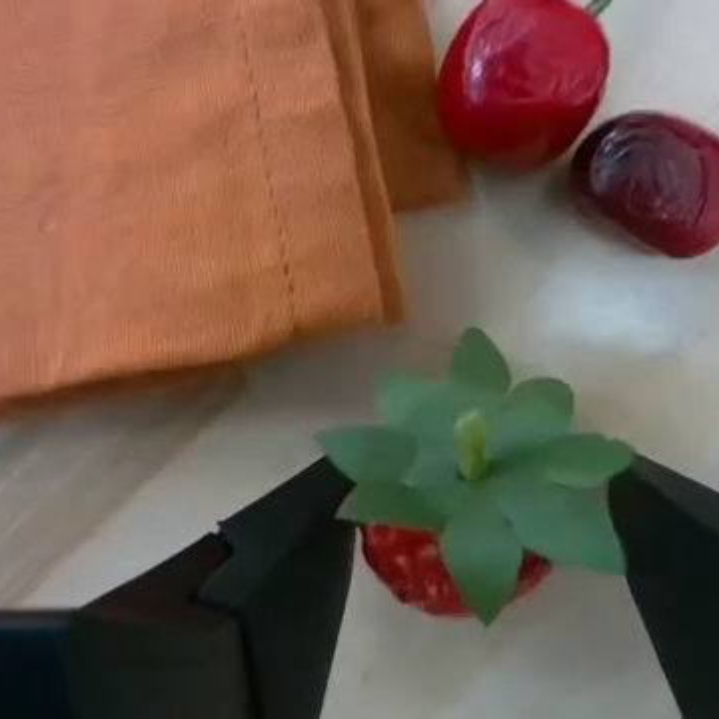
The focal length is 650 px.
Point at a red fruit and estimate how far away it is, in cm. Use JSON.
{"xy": [658, 178], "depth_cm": 9.0}
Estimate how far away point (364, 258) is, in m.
0.086
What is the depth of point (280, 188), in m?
0.085
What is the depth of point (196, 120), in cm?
8.6
